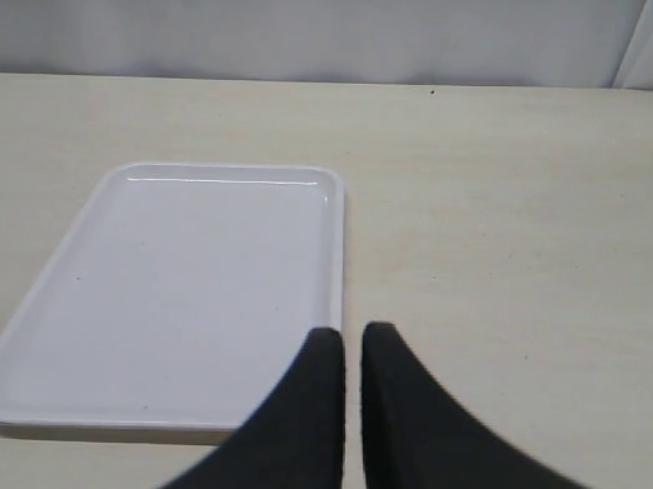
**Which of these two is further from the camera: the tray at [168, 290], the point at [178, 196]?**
point at [178, 196]

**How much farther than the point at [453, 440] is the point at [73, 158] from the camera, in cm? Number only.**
48.1

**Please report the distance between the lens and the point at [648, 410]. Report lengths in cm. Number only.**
34.7

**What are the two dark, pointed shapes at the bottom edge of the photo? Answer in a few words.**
The gripper's fingers

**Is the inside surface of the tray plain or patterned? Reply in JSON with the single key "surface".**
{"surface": "plain"}

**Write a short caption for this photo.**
Robot gripper above a table with an empty white tray

